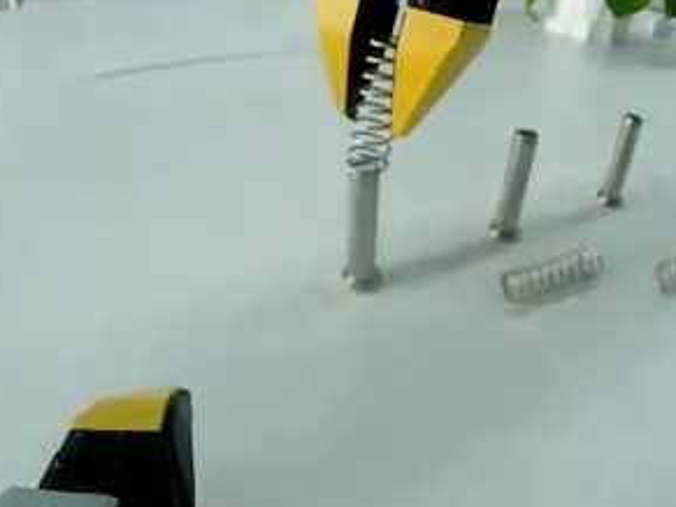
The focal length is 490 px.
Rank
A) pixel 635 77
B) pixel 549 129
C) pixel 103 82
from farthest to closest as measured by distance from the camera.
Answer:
pixel 635 77
pixel 103 82
pixel 549 129

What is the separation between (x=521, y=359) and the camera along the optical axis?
0.596 ft

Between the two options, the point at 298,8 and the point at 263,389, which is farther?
the point at 298,8

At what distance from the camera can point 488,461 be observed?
148mm

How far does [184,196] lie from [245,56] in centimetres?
26.4

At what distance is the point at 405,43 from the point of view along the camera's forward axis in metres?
0.14

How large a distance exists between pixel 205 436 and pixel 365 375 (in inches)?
2.49

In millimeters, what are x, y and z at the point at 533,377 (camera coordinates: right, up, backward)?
(72, -49, -174)

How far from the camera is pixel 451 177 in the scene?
0.954 ft

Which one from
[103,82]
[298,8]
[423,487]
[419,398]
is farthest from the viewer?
[298,8]

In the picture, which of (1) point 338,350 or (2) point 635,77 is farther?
(2) point 635,77

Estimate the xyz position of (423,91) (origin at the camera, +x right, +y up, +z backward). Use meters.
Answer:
(0.026, 0.050, -0.144)

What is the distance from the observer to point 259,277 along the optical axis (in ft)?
0.73

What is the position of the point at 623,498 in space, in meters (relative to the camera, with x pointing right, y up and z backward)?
(0.088, -0.086, -0.129)

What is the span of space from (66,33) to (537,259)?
702 mm

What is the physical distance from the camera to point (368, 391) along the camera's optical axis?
17.4 centimetres

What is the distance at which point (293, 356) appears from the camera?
18.7 cm

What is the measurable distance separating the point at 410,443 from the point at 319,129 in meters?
0.24

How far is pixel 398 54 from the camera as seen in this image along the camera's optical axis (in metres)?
0.14

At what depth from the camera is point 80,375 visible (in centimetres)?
17.4

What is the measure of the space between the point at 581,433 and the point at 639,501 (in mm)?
34

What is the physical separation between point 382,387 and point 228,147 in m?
0.20

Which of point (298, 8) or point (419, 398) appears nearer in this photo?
point (419, 398)
